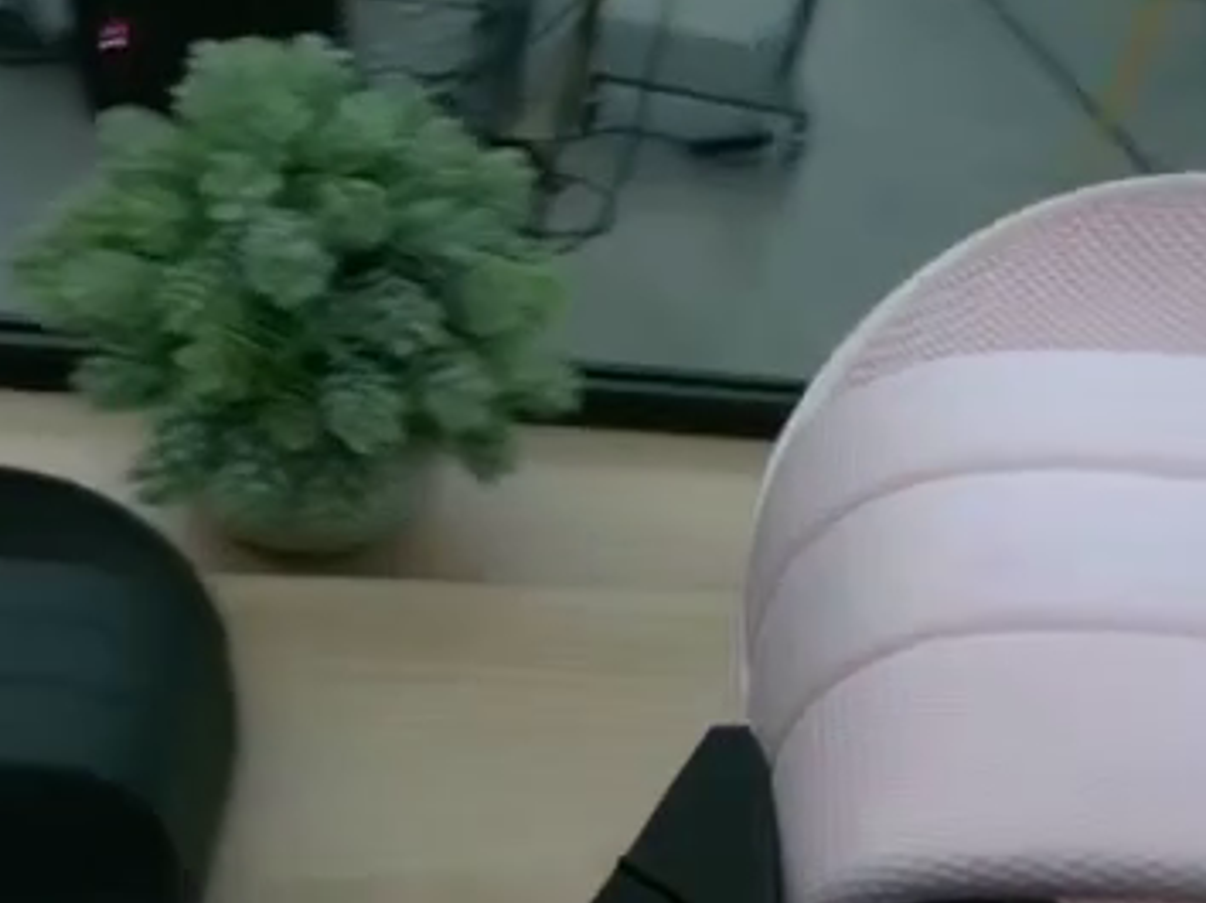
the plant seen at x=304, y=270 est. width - 143 millimeters.
